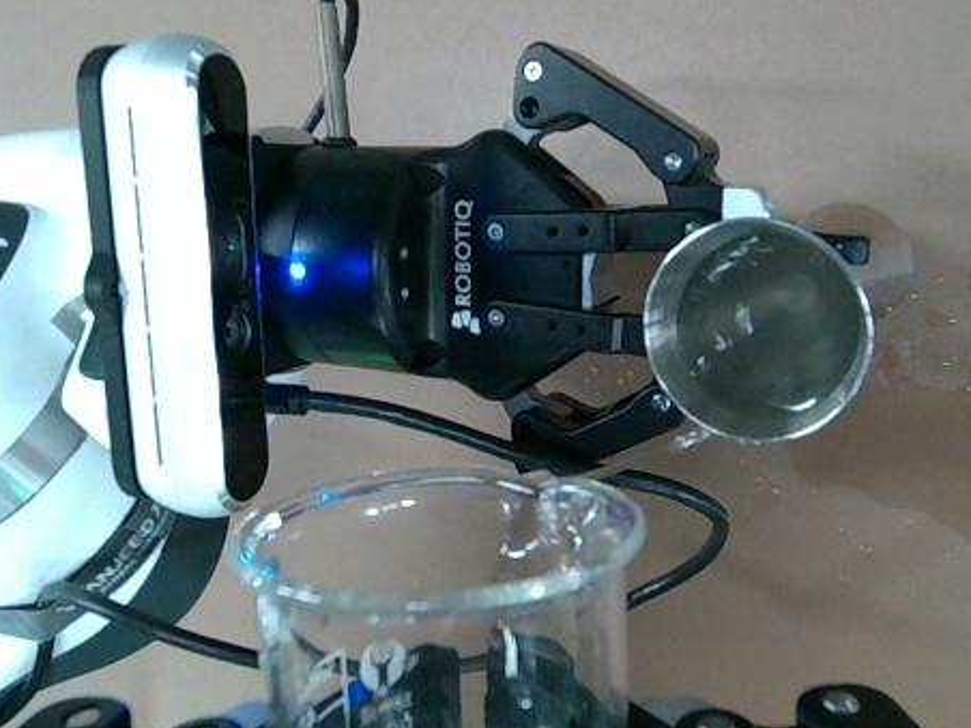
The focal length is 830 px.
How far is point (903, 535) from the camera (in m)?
0.386
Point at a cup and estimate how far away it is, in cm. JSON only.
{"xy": [441, 608], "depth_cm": 9.7}
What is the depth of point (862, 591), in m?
0.400
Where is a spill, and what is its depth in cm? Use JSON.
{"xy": [952, 456], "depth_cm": 37.0}
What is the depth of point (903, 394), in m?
0.378
